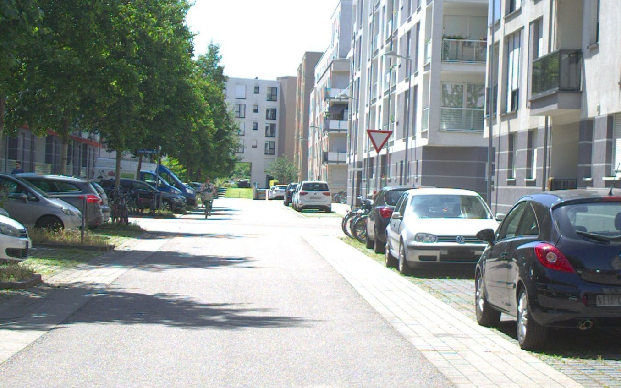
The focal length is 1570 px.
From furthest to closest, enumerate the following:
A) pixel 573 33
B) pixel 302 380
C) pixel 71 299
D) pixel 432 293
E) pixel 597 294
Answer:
pixel 573 33, pixel 432 293, pixel 71 299, pixel 597 294, pixel 302 380

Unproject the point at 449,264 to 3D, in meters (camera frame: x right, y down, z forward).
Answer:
(2.22, 1.12, 25.20)

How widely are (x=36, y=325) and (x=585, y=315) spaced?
574 centimetres

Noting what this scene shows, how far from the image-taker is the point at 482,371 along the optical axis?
12.7 m

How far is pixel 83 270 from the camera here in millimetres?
25356

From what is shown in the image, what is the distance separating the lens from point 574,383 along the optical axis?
12020mm

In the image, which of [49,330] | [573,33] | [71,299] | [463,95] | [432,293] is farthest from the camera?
[463,95]

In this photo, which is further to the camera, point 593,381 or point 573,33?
point 573,33

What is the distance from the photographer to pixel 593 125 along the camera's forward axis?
38155 millimetres

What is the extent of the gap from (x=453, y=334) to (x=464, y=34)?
49545 millimetres

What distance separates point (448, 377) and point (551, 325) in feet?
6.52

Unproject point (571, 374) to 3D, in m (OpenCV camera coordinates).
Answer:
(2.09, 1.44, 12.62)

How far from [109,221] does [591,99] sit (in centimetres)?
1223

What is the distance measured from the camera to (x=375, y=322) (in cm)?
1692

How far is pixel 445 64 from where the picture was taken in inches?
2528

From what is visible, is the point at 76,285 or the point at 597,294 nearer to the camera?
the point at 597,294

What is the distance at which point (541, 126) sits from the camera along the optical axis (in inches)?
1641

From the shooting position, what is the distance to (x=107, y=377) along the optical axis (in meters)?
11.8

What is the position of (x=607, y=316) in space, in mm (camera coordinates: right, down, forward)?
(2603, 1063, 13800)

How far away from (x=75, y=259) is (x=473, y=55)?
39.0 m

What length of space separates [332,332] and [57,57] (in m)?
19.8

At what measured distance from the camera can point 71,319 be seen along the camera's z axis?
16781 mm

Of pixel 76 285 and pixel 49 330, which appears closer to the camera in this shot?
pixel 49 330
